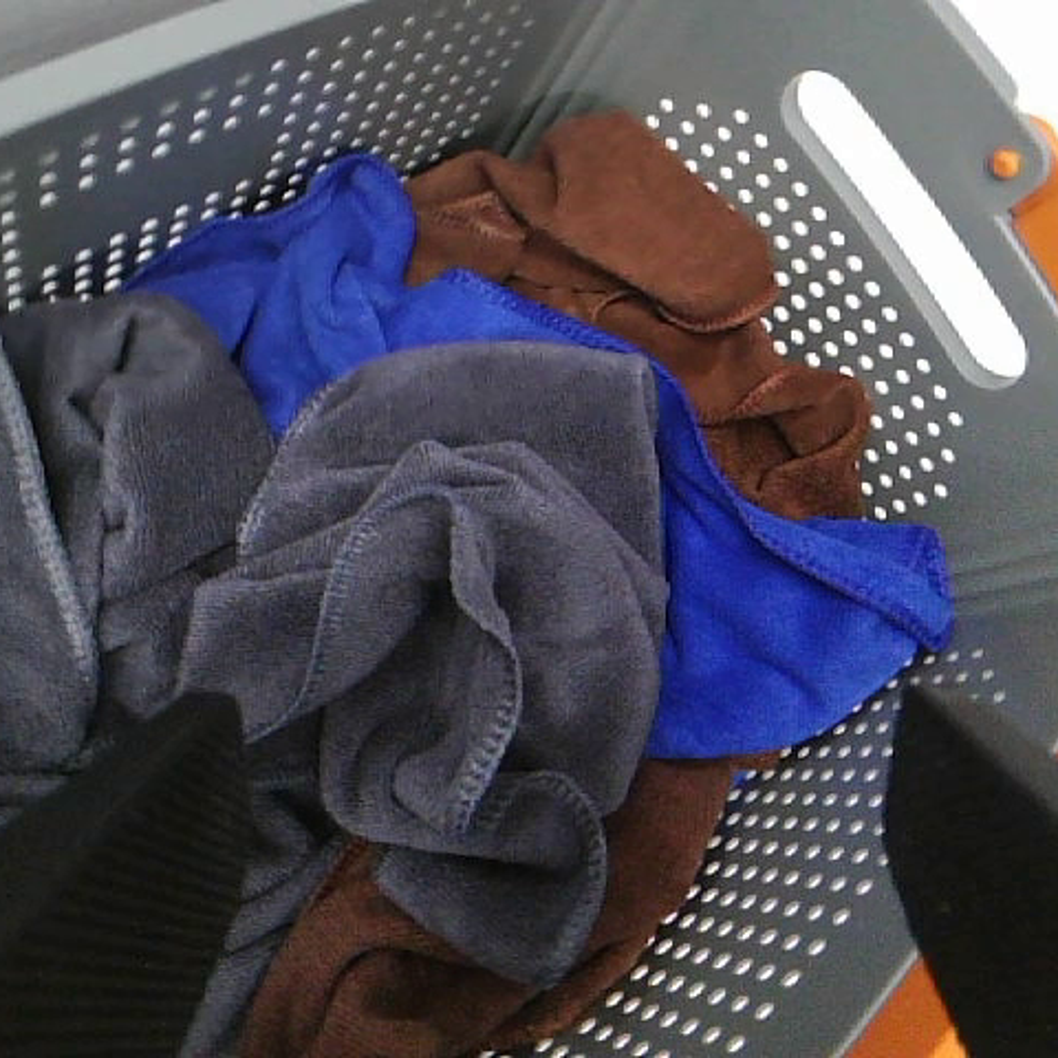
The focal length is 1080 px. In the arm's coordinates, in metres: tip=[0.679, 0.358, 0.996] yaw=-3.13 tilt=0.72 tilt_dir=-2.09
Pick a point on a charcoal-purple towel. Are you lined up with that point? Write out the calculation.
Charcoal-purple towel: at (430, 640)
Spot straight below the gripper: (268, 753)
Error right in the picture ≈ 0.037 m
Error up in the picture ≈ 0.030 m
Picture right, in the arm's axes = (cos(yaw), sin(yaw)) = (cos(-3.13), sin(-3.13)) = (-1.000, -0.012)
Picture up, in the arm's axes = (-sin(yaw), cos(yaw)) = (0.012, -1.000)
Move = error right × picture right + error up × picture up = 0.037 × (-1.000, -0.012) + 0.030 × (0.012, -1.000) = (-0.037, -0.030) m
New position = tip + move = (0.679, 0.358) + (-0.037, -0.030) = (0.642, 0.328) m
Length of the move = √((-0.037)² + (-0.030)²) = 0.048 m
Lined up (within 0.02 m)? 0.048 ≥ 0.02, so no
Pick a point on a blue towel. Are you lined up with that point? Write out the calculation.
Blue towel: at (748, 598)
Spot straight below the gripper: (268, 753)
Error right in the picture ≈ 0.153 m
Error up in the picture ≈ 0.051 m
Picture right, in the arm's axes = (cos(yaw), sin(yaw)) = (cos(-3.13), sin(-3.13)) = (-1.000, -0.012)
Picture up, in the arm's axes = (-sin(yaw), cos(yaw)) = (0.012, -1.000)
Move = error right × picture right + error up × picture up = 0.153 × (-1.000, -0.012) + 0.051 × (0.012, -1.000) = (-0.152, -0.053) m
New position = tip + move = (0.679, 0.358) + (-0.152, -0.053) = (0.527, 0.305) m
Length of the move = √((-0.152)² + (-0.053)²) = 0.161 m
Lined up (within 0.02 m)? 0.161 ≥ 0.02, so no
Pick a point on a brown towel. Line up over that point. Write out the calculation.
Brown towel: at (627, 232)
Spot straight below the gripper: (268, 753)
Error right in the picture ≈ 0.109 m
Error up in the picture ≈ 0.174 m
Picture right, in the arm's axes = (cos(yaw), sin(yaw)) = (cos(-3.13), sin(-3.13)) = (-1.000, -0.012)
Picture up, in the arm's axes = (-sin(yaw), cos(yaw)) = (0.012, -1.000)
Move = error right × picture right + error up × picture up = 0.109 × (-1.000, -0.012) + 0.174 × (0.012, -1.000) = (-0.107, -0.175) m
New position = tip + move = (0.679, 0.358) + (-0.107, -0.175) = (0.572, 0.183) m
Length of the move = √((-0.107)² + (-0.175)²) = 0.205 m
Lined up before the move (within 0.02 m)? 0.205 ≥ 0.02, so no
